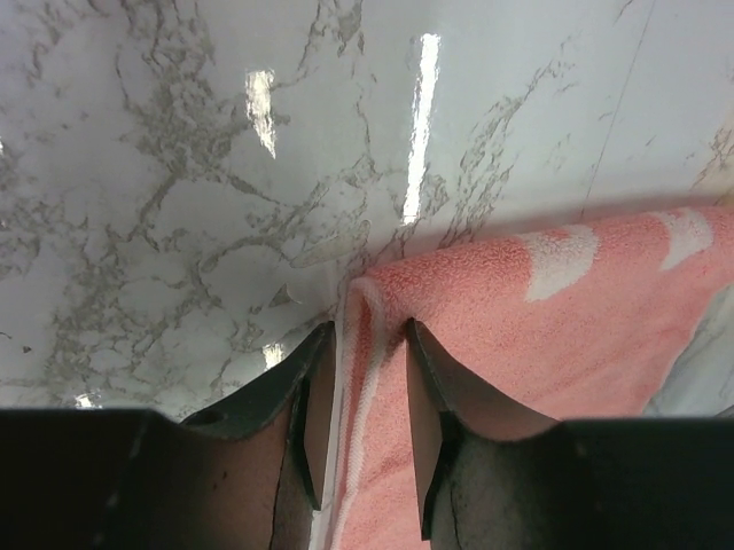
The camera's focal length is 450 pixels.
1. What's the distance to the surface at (162, 249) from the camera position? Roughly is fine.
Around 4 inches.
2. Looking at this photo, what's the depth of the surface at (86, 85)? Roughly is fine.
Somewhere near 3 inches.
3. What depth does the camera see the surface at (423, 157) at? Roughly is fine.
It's roughly 5 inches from the lens.
4. Estimate how far from the lens the surface at (82, 314) is. Roughly is fine.
About 4 inches.
